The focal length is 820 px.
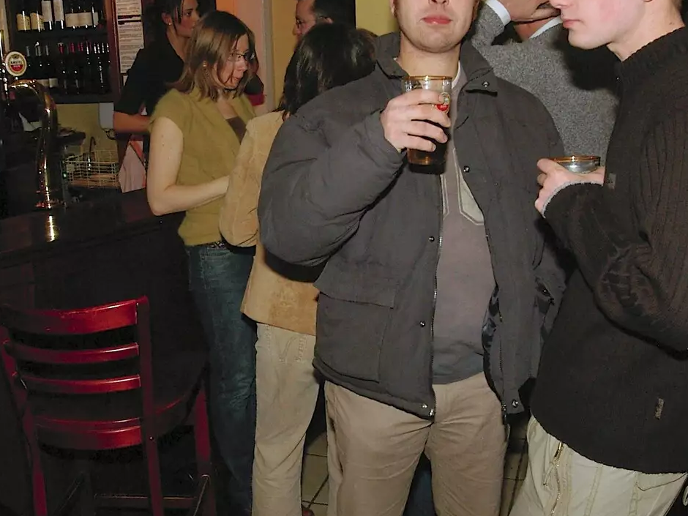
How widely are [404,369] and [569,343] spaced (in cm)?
40

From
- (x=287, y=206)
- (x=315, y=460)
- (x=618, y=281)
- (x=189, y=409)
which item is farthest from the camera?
(x=315, y=460)

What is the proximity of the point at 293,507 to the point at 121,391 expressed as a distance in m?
0.62

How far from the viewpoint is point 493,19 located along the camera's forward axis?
8.04ft

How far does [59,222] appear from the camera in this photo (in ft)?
9.25

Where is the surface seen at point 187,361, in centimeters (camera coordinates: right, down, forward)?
(-47, 31, 245)

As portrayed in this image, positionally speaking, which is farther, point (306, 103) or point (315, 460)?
point (315, 460)

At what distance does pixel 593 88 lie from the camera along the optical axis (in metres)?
2.27

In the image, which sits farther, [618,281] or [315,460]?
[315,460]

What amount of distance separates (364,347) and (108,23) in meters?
5.24

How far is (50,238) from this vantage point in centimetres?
257

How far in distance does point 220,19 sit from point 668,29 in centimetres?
165

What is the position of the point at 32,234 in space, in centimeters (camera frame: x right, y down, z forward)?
(-101, -8, 263)

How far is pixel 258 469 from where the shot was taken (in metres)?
2.40

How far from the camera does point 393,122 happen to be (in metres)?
1.42

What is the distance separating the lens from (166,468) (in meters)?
2.98

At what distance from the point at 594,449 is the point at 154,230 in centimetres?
187

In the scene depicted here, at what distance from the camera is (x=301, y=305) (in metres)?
2.23

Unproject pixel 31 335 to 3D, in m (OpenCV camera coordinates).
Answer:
(-0.99, 0.25, 2.60)

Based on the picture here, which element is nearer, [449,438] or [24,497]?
[449,438]

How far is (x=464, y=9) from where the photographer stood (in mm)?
1754

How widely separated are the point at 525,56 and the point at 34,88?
2.08 m

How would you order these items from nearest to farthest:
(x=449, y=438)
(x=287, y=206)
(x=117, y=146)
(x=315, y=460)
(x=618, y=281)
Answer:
(x=618, y=281), (x=287, y=206), (x=449, y=438), (x=315, y=460), (x=117, y=146)
